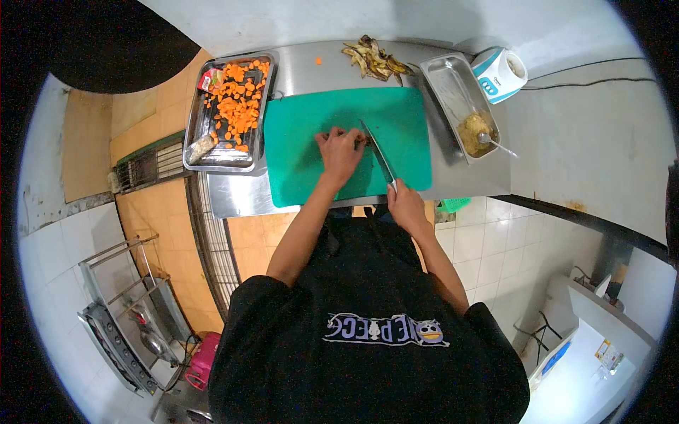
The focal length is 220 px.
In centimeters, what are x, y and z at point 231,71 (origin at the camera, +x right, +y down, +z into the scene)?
(-35.9, -42.9, 47.1)

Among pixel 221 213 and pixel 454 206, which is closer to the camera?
pixel 221 213

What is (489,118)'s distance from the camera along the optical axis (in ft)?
1.743

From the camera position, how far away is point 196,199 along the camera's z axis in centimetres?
128.8

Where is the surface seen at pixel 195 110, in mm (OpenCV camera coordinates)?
(-465, -310, 467)

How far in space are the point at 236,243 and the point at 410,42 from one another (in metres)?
1.480

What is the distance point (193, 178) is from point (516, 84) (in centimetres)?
182.9

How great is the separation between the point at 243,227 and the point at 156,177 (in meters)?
0.927

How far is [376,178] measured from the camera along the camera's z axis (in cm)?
57.5

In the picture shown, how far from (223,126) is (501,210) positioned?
1910mm

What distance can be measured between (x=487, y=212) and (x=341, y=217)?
4.608 feet

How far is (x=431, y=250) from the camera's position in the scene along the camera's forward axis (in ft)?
1.475

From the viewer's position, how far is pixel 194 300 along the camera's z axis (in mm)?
1360

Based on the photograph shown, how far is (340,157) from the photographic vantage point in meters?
0.468

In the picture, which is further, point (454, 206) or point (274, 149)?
point (454, 206)

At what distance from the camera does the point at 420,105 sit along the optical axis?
540 mm

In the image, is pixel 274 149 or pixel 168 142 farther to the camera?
pixel 168 142

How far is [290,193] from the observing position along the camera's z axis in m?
0.563

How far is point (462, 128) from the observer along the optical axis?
1.833 ft

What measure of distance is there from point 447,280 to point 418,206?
180 millimetres

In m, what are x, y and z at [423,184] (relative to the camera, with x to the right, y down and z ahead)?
(0.206, -0.087, 0.588)
